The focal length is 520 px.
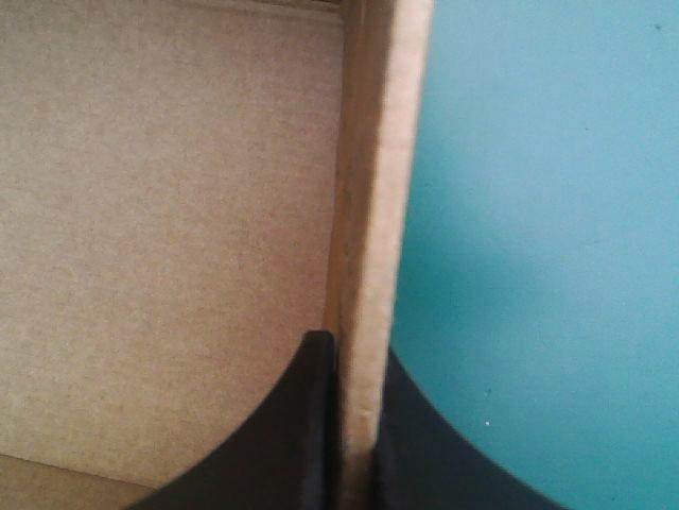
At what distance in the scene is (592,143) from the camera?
0.16 m

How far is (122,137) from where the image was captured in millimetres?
177

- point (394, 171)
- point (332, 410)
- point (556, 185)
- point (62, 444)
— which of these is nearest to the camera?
point (394, 171)

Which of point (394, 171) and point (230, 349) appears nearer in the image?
point (394, 171)

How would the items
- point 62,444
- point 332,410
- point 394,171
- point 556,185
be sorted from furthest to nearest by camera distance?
point 62,444 > point 556,185 > point 332,410 > point 394,171

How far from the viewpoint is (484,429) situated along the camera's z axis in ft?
0.58

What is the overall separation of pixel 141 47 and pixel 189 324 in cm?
9.5

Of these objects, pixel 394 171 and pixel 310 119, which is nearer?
pixel 394 171

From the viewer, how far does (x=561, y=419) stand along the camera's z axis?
175mm

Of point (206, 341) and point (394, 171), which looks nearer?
point (394, 171)

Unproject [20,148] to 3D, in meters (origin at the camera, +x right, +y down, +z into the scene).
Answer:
(-0.109, -0.028, 0.181)

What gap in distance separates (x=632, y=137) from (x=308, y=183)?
101 mm

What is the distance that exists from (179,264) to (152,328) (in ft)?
0.09

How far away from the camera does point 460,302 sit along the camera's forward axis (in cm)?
17.4

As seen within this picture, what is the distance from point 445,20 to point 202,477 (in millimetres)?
145

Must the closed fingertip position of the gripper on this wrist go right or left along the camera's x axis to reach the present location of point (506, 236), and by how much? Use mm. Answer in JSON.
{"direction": "right", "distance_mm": 53}

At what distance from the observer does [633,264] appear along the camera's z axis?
0.17m

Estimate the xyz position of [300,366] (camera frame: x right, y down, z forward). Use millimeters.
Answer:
(-7, 26, 99)

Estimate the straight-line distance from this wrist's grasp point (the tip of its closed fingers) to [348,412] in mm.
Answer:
39

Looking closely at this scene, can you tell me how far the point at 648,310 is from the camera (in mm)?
167

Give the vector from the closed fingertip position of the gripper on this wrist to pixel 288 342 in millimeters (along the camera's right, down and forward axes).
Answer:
(-19, 7, 61)

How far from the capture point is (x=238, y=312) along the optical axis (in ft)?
0.60

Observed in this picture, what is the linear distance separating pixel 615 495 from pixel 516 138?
0.12m

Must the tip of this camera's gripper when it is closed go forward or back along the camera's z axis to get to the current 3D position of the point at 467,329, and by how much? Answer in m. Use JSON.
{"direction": "forward", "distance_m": 0.052}

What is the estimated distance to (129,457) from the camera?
19.8 cm

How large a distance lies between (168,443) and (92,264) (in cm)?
7.1

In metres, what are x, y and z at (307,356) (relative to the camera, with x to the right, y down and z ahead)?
(-0.006, 0.025, 0.103)
